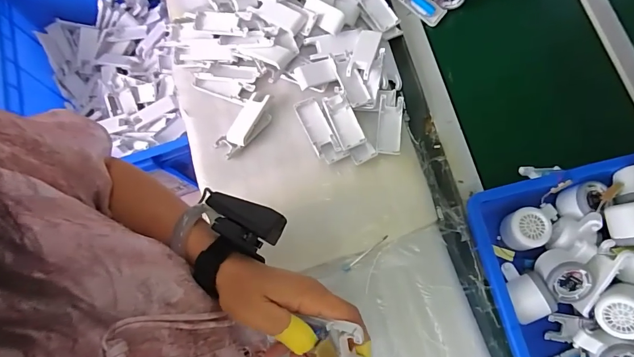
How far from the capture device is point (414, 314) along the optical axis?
0.52 meters

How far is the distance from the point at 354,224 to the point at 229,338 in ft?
0.92

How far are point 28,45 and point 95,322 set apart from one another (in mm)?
939

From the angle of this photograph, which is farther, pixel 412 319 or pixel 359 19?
pixel 359 19

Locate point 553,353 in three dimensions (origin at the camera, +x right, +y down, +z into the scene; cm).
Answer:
(33.2, 24.5, 46.9)

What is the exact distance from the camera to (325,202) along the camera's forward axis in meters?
0.58

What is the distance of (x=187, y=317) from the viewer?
0.937 feet

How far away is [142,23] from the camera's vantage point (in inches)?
37.65

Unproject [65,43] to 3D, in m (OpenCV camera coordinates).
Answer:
(-0.581, -0.312, 0.943)

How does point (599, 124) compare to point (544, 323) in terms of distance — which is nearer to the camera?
point (544, 323)

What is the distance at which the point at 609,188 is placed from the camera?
1.588 feet

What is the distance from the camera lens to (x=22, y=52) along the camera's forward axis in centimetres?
90.8

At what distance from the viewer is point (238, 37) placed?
0.65 metres

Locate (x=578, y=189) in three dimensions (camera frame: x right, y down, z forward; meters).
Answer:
(0.378, 0.015, 0.496)

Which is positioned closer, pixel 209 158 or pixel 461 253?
pixel 461 253

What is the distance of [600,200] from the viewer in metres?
0.48

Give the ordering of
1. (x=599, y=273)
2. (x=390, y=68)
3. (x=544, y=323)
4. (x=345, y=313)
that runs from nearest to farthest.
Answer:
1. (x=345, y=313)
2. (x=599, y=273)
3. (x=544, y=323)
4. (x=390, y=68)

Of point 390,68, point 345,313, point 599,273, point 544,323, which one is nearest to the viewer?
point 345,313

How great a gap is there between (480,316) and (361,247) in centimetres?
20.2

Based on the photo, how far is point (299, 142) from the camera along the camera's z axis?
62.7cm

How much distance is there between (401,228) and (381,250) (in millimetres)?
47

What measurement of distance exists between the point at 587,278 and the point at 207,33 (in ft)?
2.28

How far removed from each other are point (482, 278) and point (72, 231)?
0.51m
